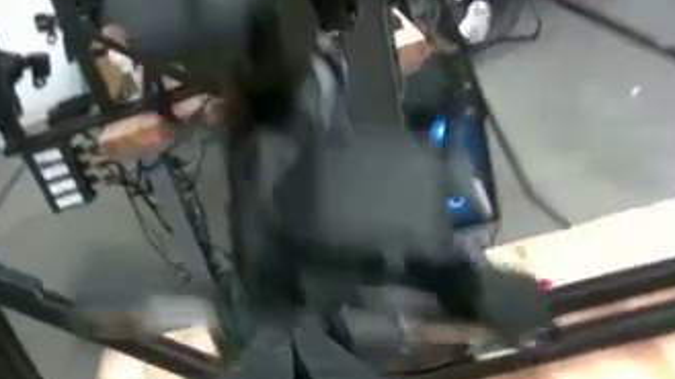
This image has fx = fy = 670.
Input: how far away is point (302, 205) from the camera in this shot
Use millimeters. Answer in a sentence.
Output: Point (302, 205) sits about 228 mm away.
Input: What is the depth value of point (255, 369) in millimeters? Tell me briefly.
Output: 85 mm from the camera.
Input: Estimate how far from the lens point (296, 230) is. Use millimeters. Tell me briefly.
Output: Roughly 230 mm.
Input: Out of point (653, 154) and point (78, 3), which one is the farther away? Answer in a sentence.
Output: That would be point (653, 154).
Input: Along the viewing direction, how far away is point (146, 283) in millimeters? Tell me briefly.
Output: 219 mm or so.
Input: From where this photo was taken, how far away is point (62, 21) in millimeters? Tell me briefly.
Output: About 2052 mm from the camera.
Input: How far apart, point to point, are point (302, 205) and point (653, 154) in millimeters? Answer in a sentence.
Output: It's about 2635 mm.
